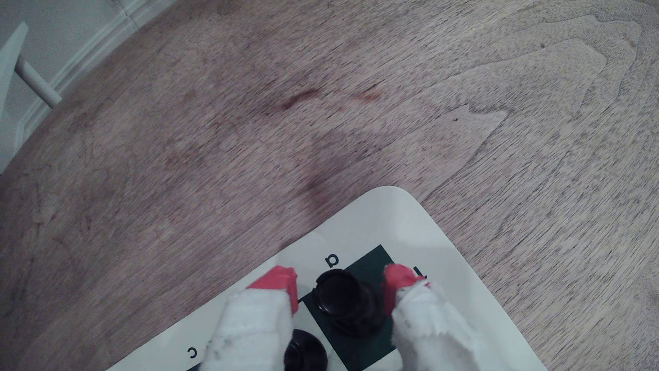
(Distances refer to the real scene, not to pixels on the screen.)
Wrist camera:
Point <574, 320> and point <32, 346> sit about 0.315 metres from each other.
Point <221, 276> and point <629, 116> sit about 0.212 metres from each other.
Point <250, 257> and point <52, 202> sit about 0.180 metres from each other.
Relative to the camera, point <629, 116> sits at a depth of 0.162 metres.
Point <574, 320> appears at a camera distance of 0.134 metres.
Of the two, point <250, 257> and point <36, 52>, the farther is point <36, 52>.
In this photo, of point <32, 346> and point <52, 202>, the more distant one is point <52, 202>.
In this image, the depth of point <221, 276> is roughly 0.177 metres.
